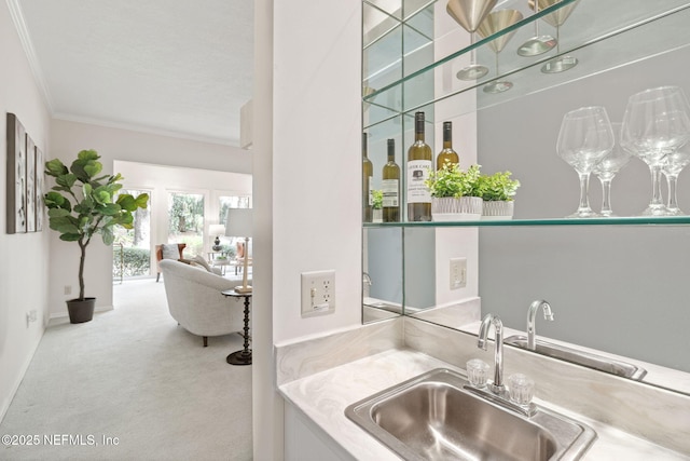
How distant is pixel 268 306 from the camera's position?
0.94 m

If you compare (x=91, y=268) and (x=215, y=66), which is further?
(x=91, y=268)

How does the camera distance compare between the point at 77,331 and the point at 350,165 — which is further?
the point at 77,331

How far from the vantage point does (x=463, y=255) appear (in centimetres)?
115

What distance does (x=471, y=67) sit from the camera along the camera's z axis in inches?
39.7

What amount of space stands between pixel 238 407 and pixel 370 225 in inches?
76.3

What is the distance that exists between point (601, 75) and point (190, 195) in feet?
26.0

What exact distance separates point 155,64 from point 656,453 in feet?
13.8

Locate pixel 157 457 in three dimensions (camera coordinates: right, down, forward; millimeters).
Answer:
(-1035, 1252, 1841)

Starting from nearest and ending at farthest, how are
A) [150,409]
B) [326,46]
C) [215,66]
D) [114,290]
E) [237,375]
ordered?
[326,46], [150,409], [237,375], [215,66], [114,290]

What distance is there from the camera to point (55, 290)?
451 centimetres

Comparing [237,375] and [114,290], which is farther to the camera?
[114,290]

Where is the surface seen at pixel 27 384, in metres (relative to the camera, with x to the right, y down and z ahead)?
(-2.49, 1.21, 2.61)

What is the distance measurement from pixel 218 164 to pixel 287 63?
5946 millimetres

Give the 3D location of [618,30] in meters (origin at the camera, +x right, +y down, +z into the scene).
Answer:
(0.64, -0.46, 0.77)

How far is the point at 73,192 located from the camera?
181 inches

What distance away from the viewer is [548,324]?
0.93m

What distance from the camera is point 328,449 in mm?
738

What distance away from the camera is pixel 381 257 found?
4.20 feet

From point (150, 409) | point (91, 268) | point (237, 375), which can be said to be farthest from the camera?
point (91, 268)

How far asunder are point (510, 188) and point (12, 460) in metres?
2.78

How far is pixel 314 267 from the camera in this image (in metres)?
1.01

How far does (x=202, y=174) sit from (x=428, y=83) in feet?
23.7
